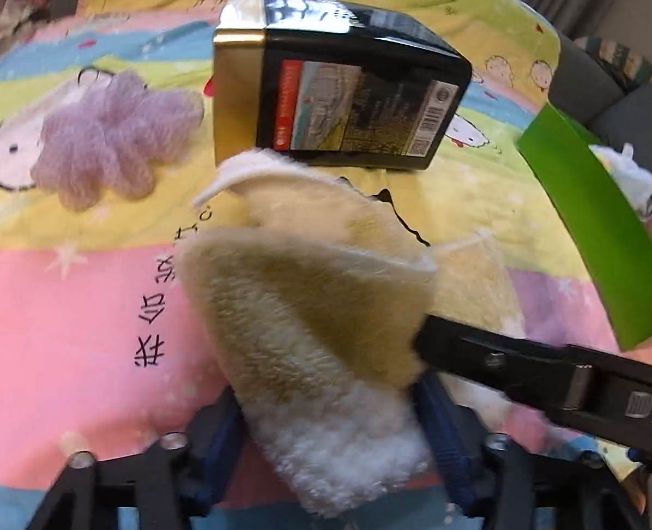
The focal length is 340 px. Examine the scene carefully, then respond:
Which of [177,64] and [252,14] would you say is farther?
[177,64]

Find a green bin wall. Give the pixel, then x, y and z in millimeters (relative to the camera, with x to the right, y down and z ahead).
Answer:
[597, 227], at (240, -39, 227)

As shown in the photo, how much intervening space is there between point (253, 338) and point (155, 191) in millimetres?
126

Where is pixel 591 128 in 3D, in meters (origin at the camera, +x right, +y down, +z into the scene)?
(0.702, -0.385, 0.640)

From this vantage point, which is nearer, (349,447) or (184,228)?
(349,447)

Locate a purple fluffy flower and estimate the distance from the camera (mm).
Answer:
(112, 140), 145 mm

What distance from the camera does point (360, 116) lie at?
0.176 metres

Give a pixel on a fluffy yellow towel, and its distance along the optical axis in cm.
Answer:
[313, 331], 9.9 cm

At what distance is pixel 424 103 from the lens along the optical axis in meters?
0.174

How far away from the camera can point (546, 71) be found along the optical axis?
0.539 metres

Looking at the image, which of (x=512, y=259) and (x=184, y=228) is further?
(x=512, y=259)

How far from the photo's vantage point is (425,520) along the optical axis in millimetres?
102

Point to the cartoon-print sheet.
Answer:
(24, 331)

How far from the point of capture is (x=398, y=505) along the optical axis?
0.104 metres

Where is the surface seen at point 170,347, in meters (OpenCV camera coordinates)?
(-0.062, 0.032, 0.121)

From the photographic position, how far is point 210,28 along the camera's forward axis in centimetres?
31.9

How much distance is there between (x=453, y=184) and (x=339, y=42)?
14.5cm

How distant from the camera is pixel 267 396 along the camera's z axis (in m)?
0.096

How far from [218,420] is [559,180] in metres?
0.348

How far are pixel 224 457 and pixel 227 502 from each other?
0.036 m

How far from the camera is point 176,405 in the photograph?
10.8 centimetres
